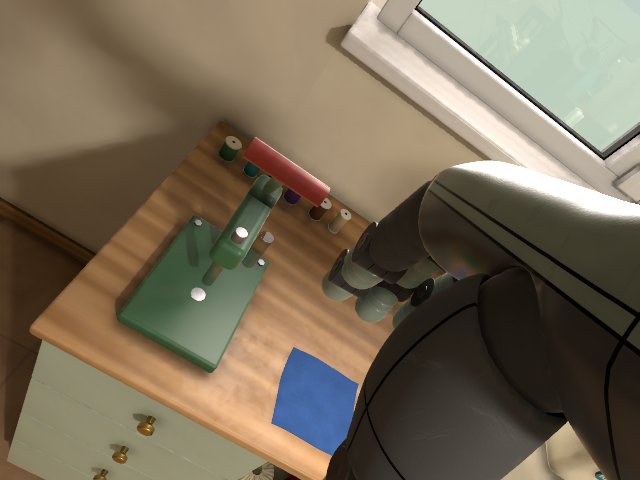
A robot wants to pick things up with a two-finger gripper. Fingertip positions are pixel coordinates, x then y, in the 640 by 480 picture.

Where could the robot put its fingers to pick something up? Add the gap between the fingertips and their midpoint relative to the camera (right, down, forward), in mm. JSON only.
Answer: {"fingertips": [[215, 145], [239, 159]], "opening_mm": 56, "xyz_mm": [-193, -184, 983]}

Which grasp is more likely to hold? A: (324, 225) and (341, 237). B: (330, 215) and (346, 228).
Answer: B

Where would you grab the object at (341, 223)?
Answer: [[330, 215], [346, 229]]

